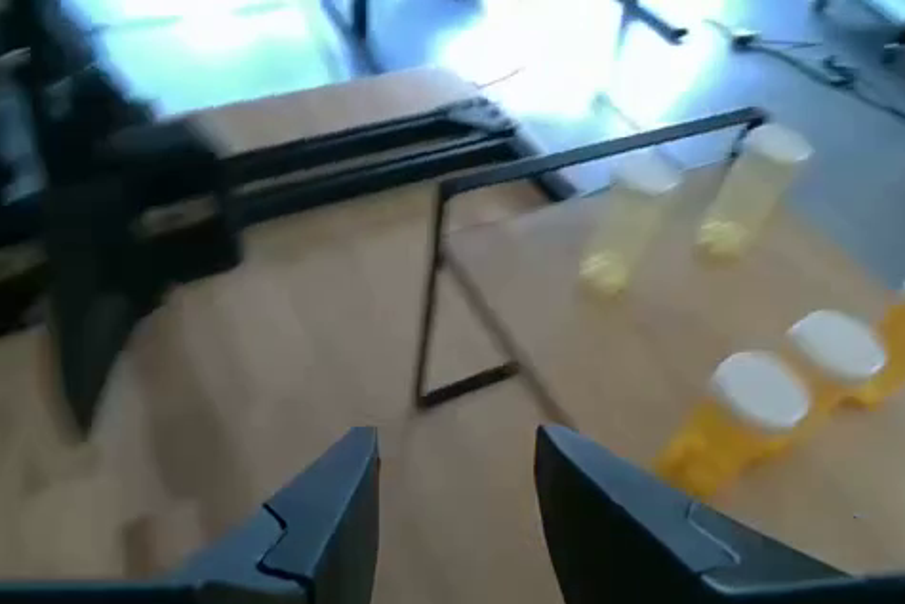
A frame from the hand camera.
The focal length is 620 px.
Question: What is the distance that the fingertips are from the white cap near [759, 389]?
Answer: 0.119 m, roughly.

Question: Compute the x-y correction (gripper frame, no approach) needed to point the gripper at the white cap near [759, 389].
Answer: Move 0.094 m to the right and 0.021 m down.

